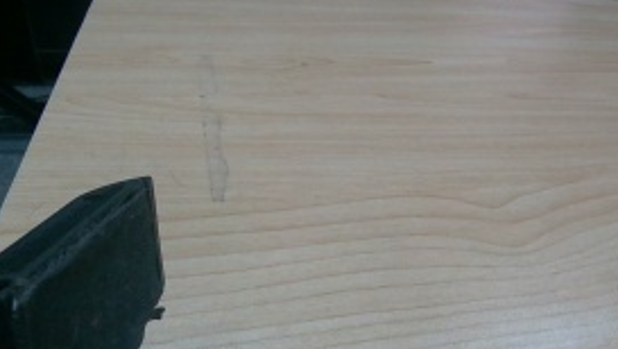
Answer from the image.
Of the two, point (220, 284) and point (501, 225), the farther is point (501, 225).
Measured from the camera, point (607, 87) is 14 inches away.
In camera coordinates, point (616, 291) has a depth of 7 inches.
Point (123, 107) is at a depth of 10 inches.
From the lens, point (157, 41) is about 13 inches away.
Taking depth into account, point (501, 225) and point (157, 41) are 10 inches apart.
